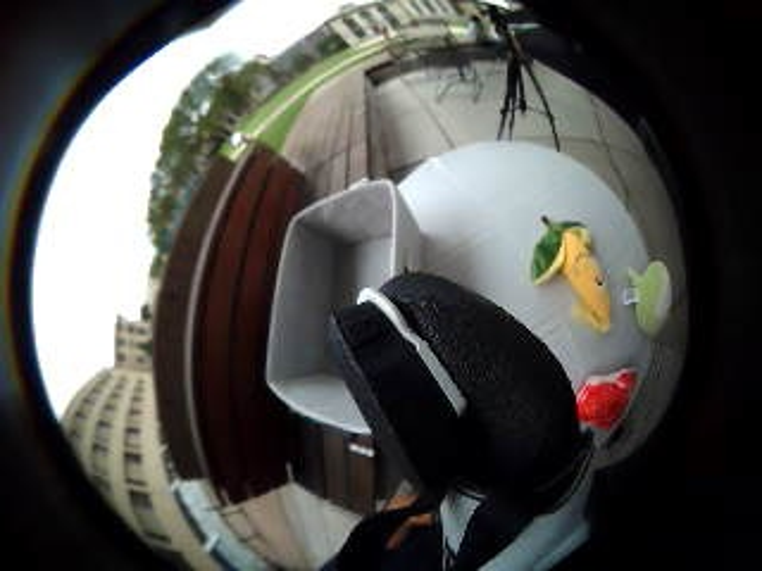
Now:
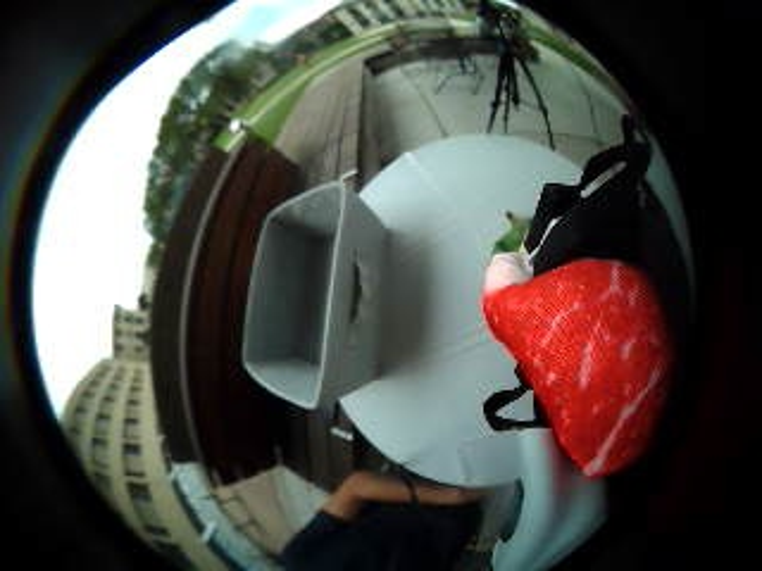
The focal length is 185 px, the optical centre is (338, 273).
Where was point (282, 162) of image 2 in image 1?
[289, 172]
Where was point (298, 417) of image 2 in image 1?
[314, 435]
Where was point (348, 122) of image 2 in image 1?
[355, 132]
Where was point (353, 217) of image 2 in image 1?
[403, 215]
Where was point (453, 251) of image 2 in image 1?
[493, 252]
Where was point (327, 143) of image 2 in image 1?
[334, 153]
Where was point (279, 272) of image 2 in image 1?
[306, 280]
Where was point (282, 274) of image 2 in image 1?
[308, 282]
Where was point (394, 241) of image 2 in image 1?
[429, 245]
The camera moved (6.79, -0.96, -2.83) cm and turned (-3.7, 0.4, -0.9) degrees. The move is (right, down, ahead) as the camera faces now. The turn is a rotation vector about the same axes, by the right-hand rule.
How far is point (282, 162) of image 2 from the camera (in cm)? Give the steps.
In image 1: (289, 172)
Lens distortion: too large to triangulate
Depth ≈ 132.2 cm
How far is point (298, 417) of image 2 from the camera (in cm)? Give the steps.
In image 1: (314, 435)
Lens distortion: too large to triangulate
Depth ≈ 81.6 cm
